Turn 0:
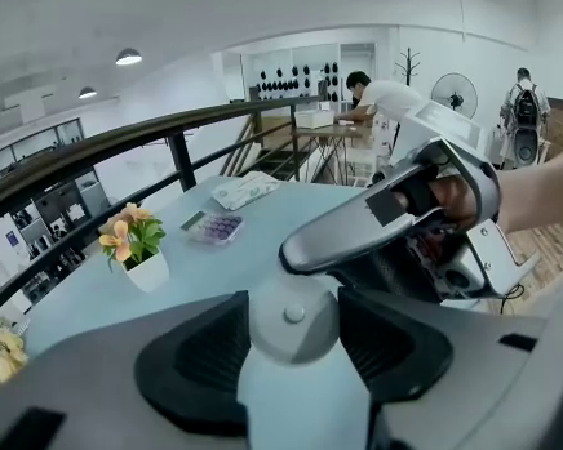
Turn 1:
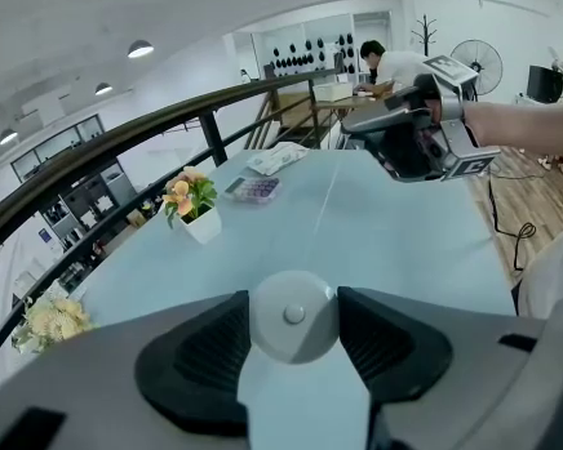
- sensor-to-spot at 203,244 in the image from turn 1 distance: 0.39 m
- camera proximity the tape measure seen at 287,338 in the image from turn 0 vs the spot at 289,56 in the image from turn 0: The tape measure seen at 287,338 in the image from turn 0
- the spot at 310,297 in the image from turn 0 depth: 0.10 m
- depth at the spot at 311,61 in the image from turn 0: 3.56 m
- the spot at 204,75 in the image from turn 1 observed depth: 3.44 m
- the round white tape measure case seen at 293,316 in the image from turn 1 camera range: 0.09 m
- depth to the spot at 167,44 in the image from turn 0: 2.66 m
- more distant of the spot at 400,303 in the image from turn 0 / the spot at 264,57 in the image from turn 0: The spot at 264,57 in the image from turn 0
